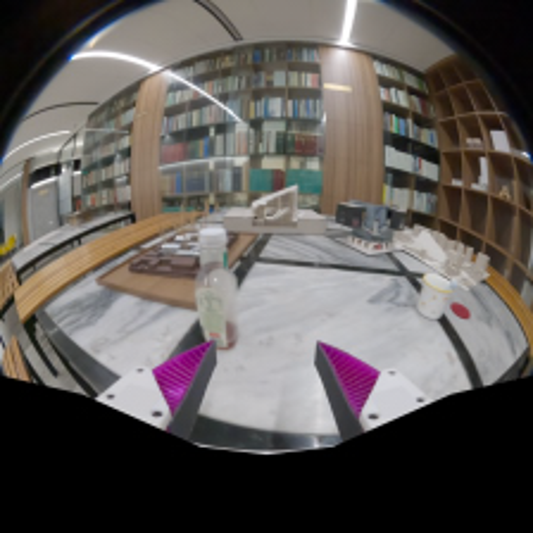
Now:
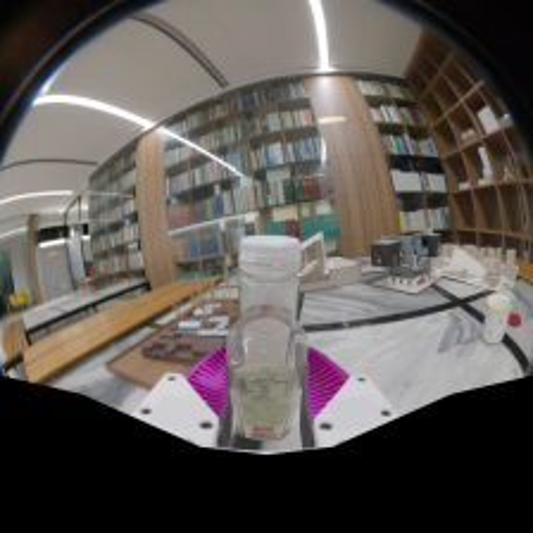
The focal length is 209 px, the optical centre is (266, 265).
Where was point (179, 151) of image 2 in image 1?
[181, 93]
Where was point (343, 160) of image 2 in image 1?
[340, 125]
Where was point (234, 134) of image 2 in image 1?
[238, 83]
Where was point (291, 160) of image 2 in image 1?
[288, 115]
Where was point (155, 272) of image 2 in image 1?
[141, 205]
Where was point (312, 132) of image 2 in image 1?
[316, 94]
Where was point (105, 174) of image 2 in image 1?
[105, 112]
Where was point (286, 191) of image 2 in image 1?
[278, 142]
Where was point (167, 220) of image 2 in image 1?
[159, 156]
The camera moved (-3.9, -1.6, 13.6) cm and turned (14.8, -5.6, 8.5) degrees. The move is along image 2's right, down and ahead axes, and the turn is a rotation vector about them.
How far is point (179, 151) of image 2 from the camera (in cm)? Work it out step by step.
Match in image 1: (181, 93)
Lens distortion: too large to triangulate
Depth ≈ 251.6 cm
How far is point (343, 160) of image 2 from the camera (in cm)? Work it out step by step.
Match in image 1: (340, 125)
Lens distortion: too large to triangulate
Depth ≈ 209.4 cm
